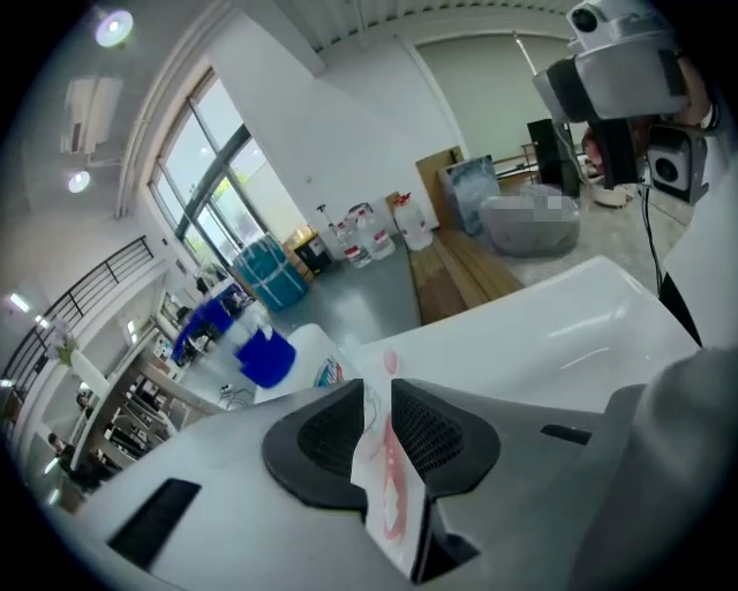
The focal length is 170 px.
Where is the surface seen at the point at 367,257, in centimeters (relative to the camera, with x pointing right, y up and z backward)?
(-7.0, 38.8, -184.8)

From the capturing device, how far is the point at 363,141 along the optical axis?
5.580ft

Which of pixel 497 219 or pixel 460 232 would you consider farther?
pixel 460 232

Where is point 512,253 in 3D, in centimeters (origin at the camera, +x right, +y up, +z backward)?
(115.3, 33.9, -120.9)

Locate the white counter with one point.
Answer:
(565,329)

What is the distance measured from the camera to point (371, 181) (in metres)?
1.98

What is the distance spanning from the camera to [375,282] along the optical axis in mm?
1532

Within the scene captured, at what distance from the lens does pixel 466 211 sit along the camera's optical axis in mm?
1668

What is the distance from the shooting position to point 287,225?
8.796 ft

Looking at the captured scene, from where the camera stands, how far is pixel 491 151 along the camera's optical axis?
1.60 m

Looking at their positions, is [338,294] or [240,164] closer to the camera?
[338,294]

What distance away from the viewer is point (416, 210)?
159.9cm

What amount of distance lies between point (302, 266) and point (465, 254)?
85.77 inches

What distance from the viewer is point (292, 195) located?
2109mm

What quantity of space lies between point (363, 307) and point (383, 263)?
0.60 metres

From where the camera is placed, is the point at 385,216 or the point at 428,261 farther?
the point at 385,216

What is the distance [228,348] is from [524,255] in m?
3.82

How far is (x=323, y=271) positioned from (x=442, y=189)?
1958 millimetres
